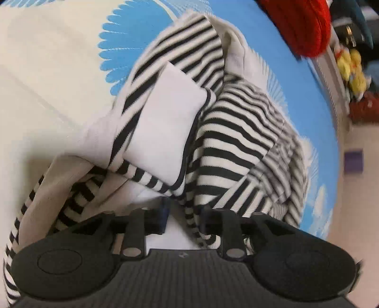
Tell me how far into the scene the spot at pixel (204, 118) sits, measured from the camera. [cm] Approximately 16.7 centimetres.
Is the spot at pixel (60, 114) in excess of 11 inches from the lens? no
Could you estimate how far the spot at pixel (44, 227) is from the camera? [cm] The camera is 9.3 centimetres from the spot at pixel (44, 227).
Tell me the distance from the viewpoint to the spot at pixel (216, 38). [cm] I'd say 17.9 centimetres.
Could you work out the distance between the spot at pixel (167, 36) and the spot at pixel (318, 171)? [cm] 63.4 centimetres
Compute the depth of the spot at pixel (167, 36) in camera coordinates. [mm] Maybe 155 millimetres.
